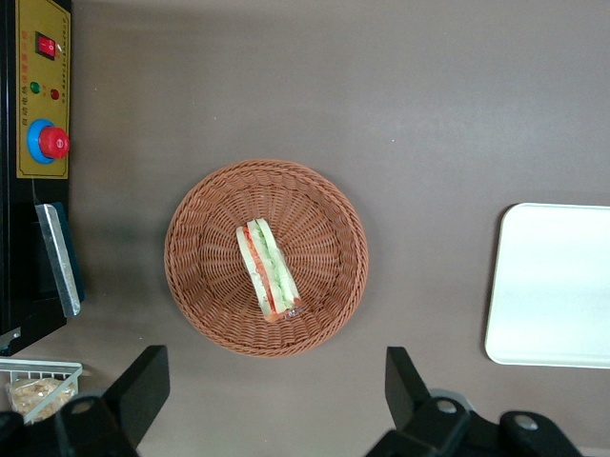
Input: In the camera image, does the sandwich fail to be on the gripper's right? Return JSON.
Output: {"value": "yes"}
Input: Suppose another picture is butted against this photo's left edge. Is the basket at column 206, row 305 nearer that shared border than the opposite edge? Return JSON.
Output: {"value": "yes"}
